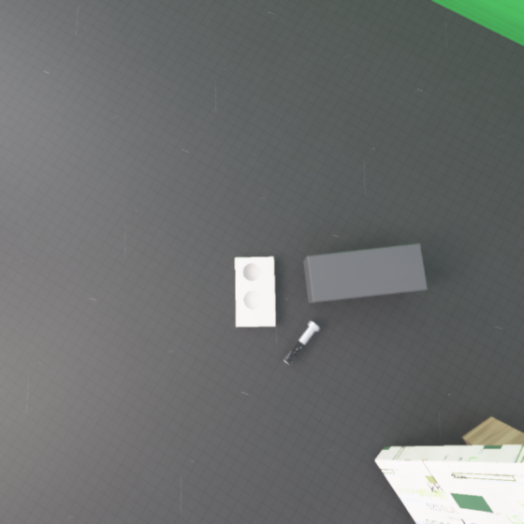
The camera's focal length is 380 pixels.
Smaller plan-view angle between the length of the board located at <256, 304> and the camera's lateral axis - 89°
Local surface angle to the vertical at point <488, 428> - 0°
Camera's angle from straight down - 7°
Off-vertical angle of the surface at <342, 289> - 90°
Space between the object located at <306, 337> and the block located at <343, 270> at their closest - 0.7 inches
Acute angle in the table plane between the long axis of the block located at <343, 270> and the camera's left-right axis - 6°
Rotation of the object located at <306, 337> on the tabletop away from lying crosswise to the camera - 52°
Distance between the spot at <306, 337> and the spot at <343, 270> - 3.0 inches
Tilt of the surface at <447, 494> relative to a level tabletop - 56°
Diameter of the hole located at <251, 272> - 0.7 inches
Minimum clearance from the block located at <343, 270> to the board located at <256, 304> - 1.1 inches
